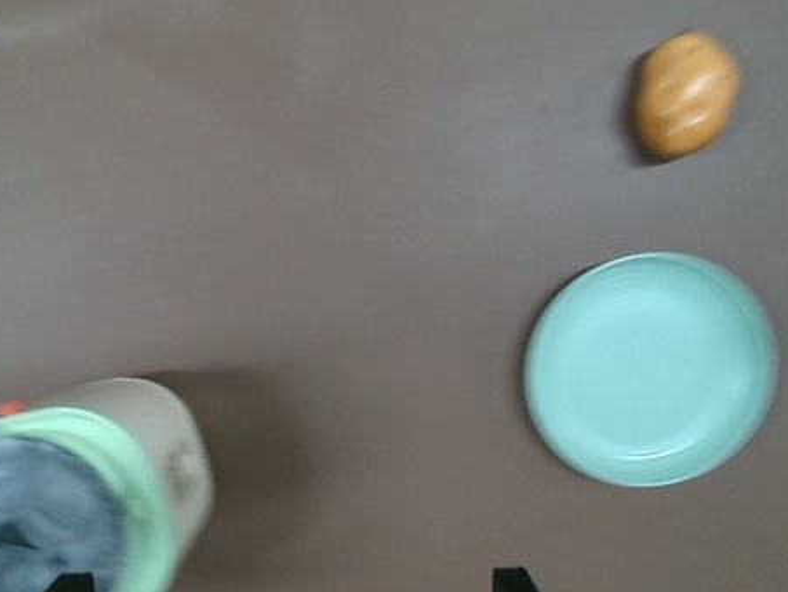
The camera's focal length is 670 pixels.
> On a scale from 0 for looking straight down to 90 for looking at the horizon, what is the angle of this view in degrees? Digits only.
5
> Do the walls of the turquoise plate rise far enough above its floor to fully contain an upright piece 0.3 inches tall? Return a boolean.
True
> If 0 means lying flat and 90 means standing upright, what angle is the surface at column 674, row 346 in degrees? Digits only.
1
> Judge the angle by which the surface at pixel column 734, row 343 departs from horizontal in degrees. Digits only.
21
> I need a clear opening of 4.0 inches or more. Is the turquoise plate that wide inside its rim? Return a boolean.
True
